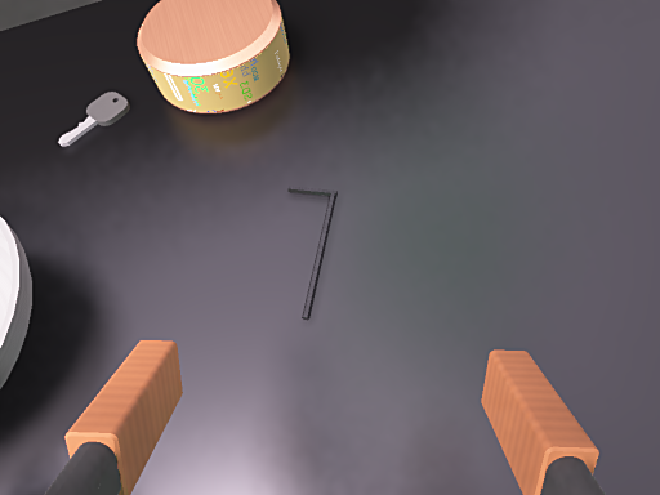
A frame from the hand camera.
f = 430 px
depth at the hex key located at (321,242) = 20.7 cm
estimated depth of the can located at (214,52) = 23.3 cm
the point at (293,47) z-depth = 28.3 cm
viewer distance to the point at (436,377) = 17.5 cm
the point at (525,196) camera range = 21.2 cm
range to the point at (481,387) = 17.2 cm
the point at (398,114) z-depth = 24.5 cm
